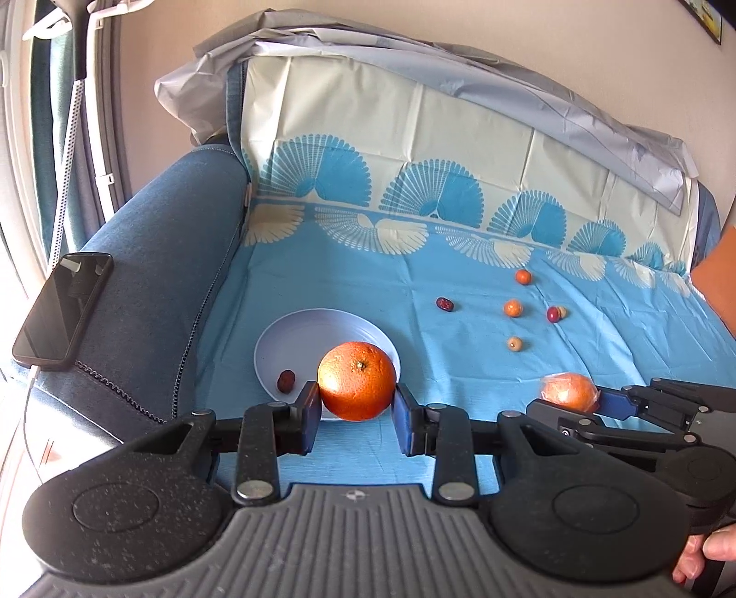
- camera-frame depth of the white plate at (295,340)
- 20 inches.
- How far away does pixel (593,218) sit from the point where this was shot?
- 34 inches.
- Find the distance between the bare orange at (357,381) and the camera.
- 5 inches.
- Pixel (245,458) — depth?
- 3 inches.
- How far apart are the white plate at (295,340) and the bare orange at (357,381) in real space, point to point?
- 15 inches.
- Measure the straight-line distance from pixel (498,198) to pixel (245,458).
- 36 inches.
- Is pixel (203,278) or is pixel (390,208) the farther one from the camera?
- Pixel (390,208).
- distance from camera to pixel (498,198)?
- 33 inches.
